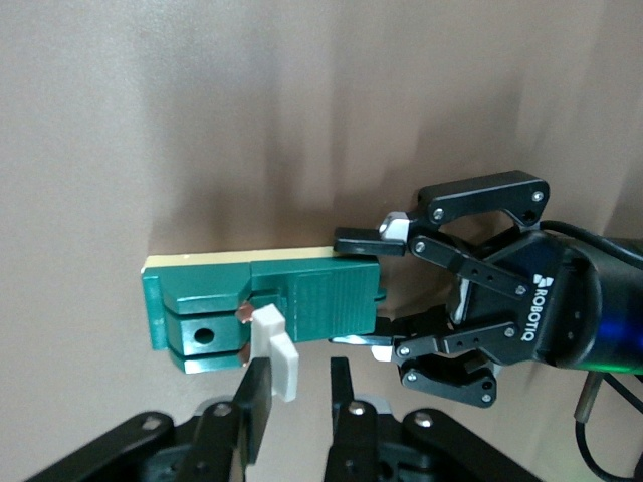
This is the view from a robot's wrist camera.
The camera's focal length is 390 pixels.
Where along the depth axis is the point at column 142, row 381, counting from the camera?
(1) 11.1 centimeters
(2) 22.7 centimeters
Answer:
(2) 22.7 centimeters
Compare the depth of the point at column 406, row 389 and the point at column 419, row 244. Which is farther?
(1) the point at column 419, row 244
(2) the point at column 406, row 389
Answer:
(2) the point at column 406, row 389
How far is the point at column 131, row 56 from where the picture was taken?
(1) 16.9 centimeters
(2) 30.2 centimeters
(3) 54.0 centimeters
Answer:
(1) 16.9 centimeters
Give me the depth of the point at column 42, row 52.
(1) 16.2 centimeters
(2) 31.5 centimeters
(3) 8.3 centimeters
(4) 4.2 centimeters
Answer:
(1) 16.2 centimeters
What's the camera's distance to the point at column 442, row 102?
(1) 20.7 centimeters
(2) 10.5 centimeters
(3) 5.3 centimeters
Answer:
(1) 20.7 centimeters
